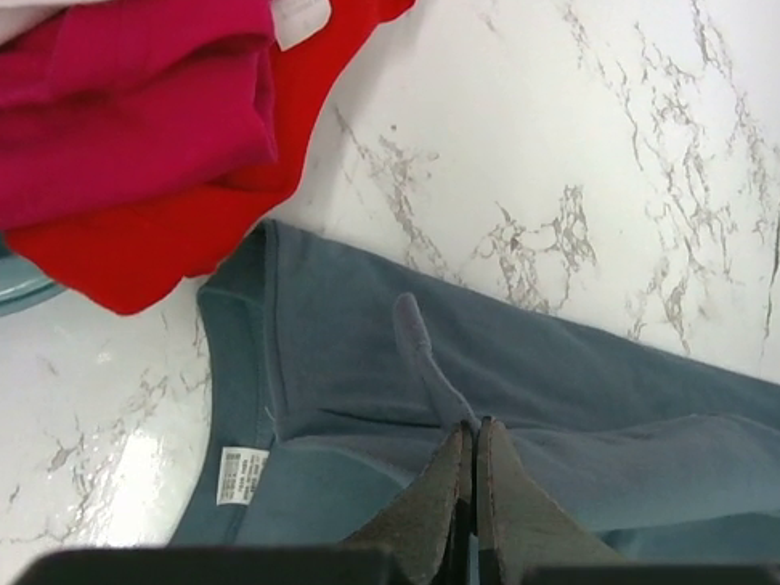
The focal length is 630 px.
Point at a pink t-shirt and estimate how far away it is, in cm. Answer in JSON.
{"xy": [137, 97], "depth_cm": 18.3}
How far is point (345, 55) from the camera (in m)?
0.249
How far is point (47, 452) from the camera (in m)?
0.268
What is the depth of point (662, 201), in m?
0.392
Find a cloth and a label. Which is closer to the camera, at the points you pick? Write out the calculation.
Cloth: at (122, 254), depth ≈ 19.6 cm
Label: at (243, 463), depth ≈ 29.4 cm
Comparison: 19.6 < 29.4
Answer: cloth
